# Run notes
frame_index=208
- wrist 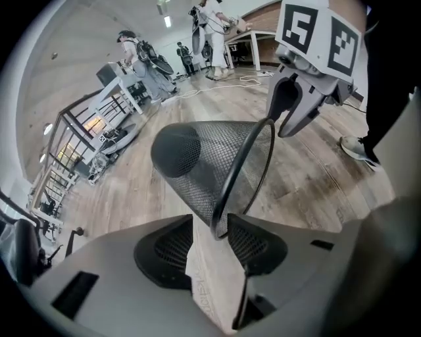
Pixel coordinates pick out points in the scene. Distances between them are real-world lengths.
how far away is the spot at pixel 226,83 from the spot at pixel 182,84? Close to 1625 mm.
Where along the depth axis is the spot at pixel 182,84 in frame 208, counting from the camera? Around 1953 mm.
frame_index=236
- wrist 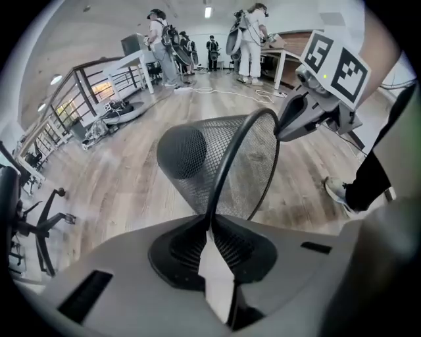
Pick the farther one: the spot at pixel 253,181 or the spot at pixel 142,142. Farther: the spot at pixel 142,142
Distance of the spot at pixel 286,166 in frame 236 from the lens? 390 mm.
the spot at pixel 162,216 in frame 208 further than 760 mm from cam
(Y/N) N
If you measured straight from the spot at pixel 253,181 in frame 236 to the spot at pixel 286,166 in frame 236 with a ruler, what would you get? approx 197 mm
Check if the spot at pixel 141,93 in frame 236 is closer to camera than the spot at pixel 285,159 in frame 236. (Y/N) N
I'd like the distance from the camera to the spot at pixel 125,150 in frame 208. Approximately 730 mm.
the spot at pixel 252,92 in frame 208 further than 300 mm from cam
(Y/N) Y
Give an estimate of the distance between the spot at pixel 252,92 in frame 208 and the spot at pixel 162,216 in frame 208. Estimated: 1003 mm.
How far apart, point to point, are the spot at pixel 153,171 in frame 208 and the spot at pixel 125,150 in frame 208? Looks like 570 mm.
